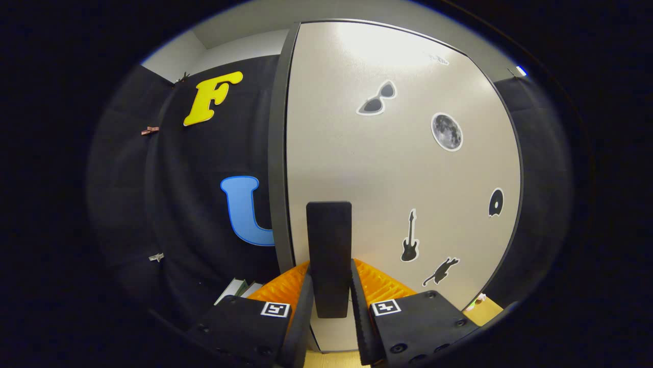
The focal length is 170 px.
[INFO] more remote of point (438, 211) and the black rectangular block @ (329, 255): Point (438, 211)
[INFO] camera range to point (355, 229): 0.154 metres
[INFO] point (424, 111) depth estimate: 0.144 metres
[INFO] point (448, 221) to the black rectangular block @ (329, 255) straight line: 0.143 metres
[INFO] point (429, 174) z-depth: 0.150 metres
[INFO] point (424, 111) to point (366, 256) straight line: 0.190 metres
[INFO] lens-to-point (405, 182) distance: 0.151 metres
[INFO] range to point (448, 221): 0.156 metres
